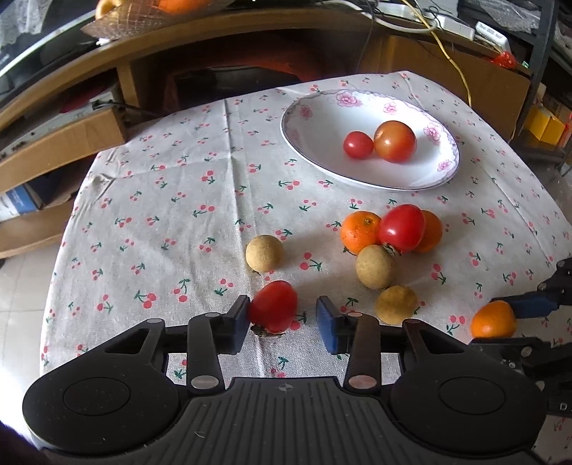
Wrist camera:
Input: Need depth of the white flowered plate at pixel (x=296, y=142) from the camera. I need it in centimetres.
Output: Roughly 23.3 centimetres.
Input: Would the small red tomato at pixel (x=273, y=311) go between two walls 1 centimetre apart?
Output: No.
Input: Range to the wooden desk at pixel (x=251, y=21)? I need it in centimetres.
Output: Roughly 24.8 centimetres.
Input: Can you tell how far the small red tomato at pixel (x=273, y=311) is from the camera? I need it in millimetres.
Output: Roughly 140 millimetres.
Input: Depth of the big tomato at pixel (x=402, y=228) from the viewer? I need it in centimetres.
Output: Roughly 15.5 centimetres.
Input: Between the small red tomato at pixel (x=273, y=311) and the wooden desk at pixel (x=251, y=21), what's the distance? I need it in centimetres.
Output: Roughly 33.2 centimetres.
